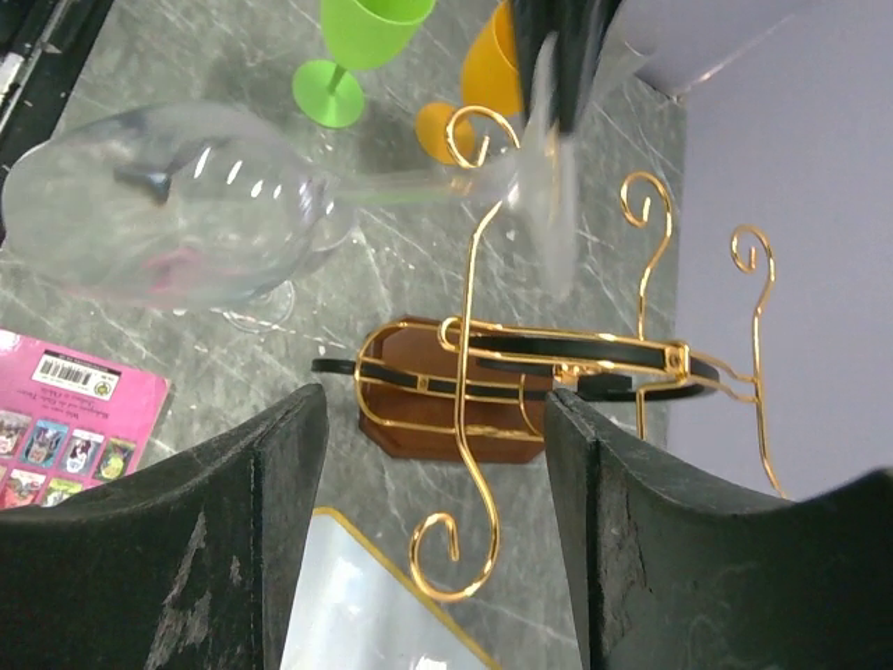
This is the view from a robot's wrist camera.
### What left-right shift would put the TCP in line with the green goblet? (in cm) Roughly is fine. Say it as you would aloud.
seven centimetres left

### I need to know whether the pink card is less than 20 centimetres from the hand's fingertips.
no

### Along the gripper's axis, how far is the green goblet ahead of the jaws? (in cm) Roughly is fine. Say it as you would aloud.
thirty-seven centimetres

